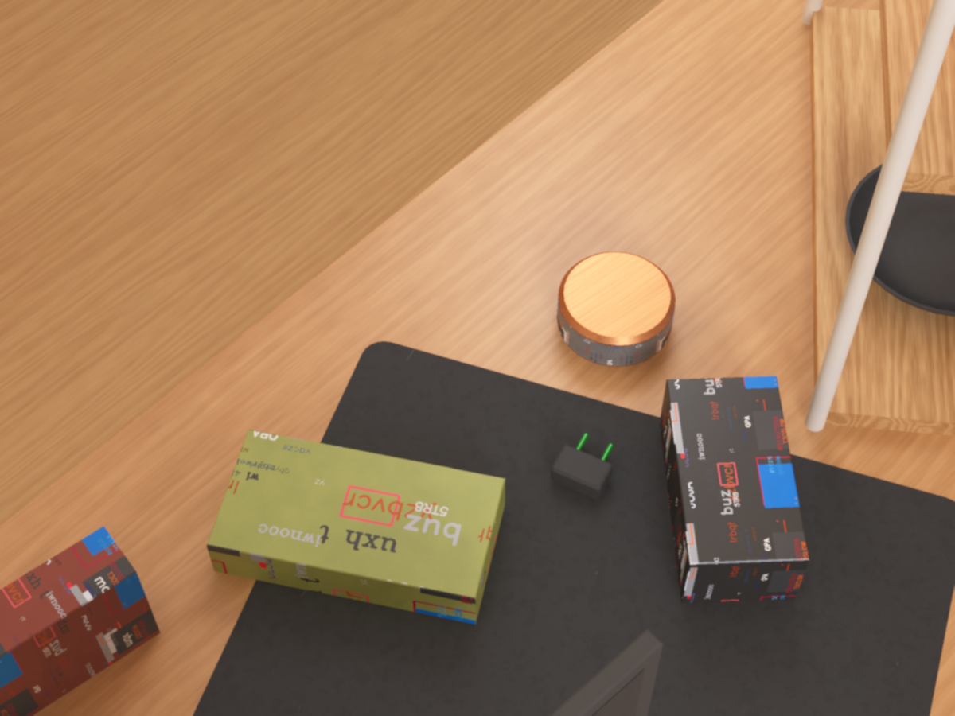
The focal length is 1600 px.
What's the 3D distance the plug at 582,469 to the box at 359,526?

160 millimeters.

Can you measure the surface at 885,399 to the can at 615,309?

200 millimeters.

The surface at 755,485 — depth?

1038 millimeters.

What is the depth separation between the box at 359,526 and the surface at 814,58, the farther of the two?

272 millimeters.

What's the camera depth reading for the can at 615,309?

1147 millimeters.

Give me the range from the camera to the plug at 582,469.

1091 millimeters.

